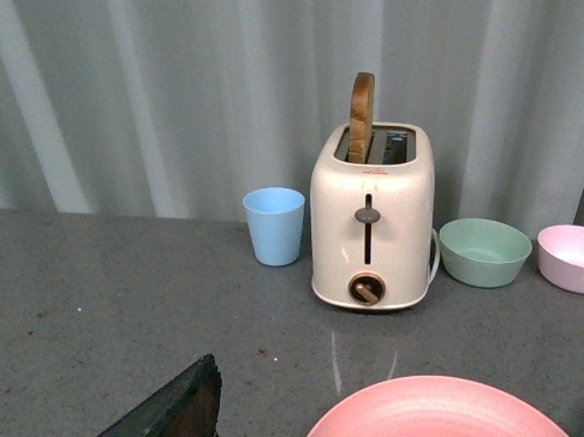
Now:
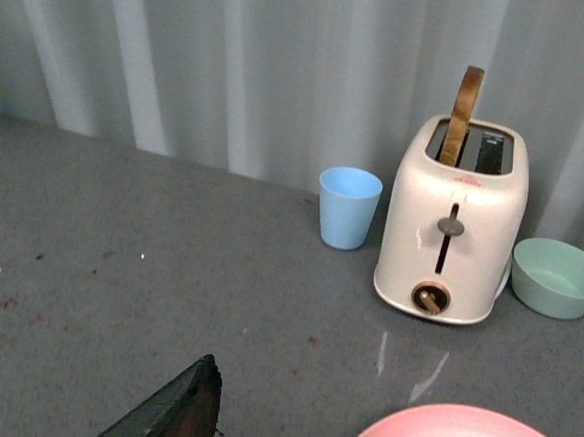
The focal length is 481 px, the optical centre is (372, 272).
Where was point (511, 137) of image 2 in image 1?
[413, 131]
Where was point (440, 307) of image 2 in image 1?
[378, 296]
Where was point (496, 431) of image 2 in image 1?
[448, 393]
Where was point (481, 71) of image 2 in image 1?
[370, 75]
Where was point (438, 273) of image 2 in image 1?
[367, 263]
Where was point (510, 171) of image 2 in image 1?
[414, 157]
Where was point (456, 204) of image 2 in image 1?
[368, 194]
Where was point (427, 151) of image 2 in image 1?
[335, 155]
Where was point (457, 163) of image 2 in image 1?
[365, 161]
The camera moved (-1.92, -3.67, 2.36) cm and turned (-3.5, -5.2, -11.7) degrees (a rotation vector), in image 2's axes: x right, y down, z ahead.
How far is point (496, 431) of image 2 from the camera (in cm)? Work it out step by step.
Match in image 1: (448, 393)
Lens distortion: small
Without the rotation = (448, 393) rotated by (3.5, 5.2, 11.7) degrees = (468, 381)
Disparity in y = 381 - 431 = -50 px
Pixels from centre = 381 - 272 = 109 px
Depth = (focal length * move down - pixels from centre * move ahead) / disparity = (481 * (-3.67) - 109 * 2.36) / (-50) = (-1765.27 - 257.24) / (-50) = -2022.51 / (-50) = 40.5 cm
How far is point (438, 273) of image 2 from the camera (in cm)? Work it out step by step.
Match in image 1: (367, 263)
Lens distortion: small
Without the rotation = (367, 263) rotated by (3.5, 5.2, 11.7) degrees = (415, 237)
Disparity in y = 237 - 273 = -36 px
Pixels from centre = 237 - 272 = -35 px
Depth = (focal length * move down - pixels from centre * move ahead) / disparity = (481 * (-3.67) - (-35) * 2.36) / (-36) = (-1765.27 - (-82.6)) / (-36) = -1682.67 / (-36) = 46.7 cm
